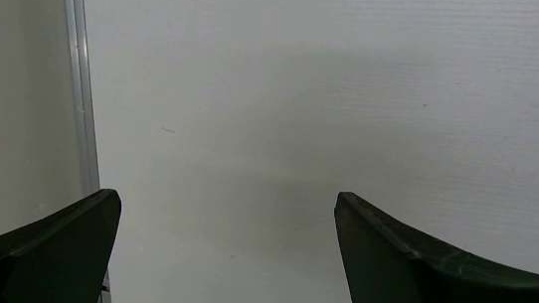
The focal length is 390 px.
aluminium rail in frame: yes
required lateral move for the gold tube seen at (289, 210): no gold tube in view
